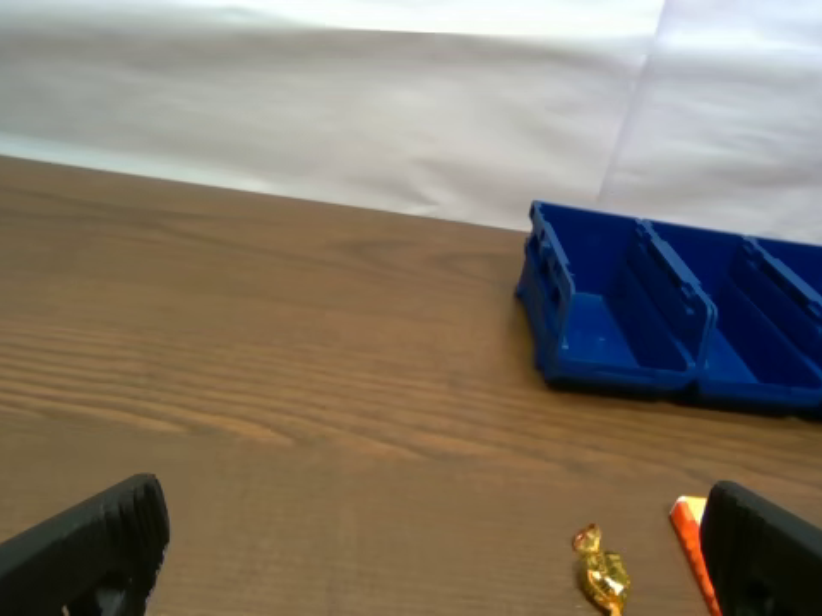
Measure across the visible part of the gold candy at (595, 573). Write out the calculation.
True span: about 2.2 cm
Edge pixels: (581, 581), (621, 561)
Apparent span = sqrt((621 - 581)^2 + (581 - 561)^2) = 45 px
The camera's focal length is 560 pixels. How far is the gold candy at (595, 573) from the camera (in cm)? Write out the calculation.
Depth = focal length * true span / apparent span = 560 * 2.2 / 45 = 27.4 cm
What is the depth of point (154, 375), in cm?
34.8
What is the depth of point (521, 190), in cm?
57.8
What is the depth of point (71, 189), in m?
0.54
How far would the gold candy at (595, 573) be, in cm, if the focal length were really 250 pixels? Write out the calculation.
Depth = focal length * true span / apparent span = 250 * 2.2 / 45 = 12.2 cm
